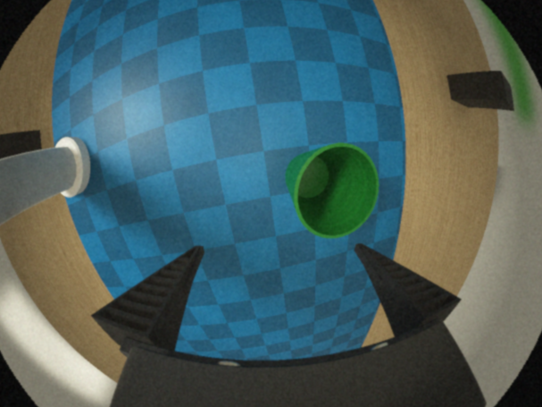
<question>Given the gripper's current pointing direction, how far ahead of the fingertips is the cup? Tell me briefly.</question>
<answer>Around 0.134 m forward.</answer>
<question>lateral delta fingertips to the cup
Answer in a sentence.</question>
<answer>My estimate is 0.077 m to the right.</answer>
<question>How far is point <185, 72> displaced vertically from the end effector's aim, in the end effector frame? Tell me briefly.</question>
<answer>Approximately 0.134 m up.</answer>
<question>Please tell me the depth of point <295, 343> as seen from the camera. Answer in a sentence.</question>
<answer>The depth is 0.360 m.</answer>
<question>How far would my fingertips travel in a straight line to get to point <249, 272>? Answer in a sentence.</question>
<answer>It's 0.194 m.</answer>
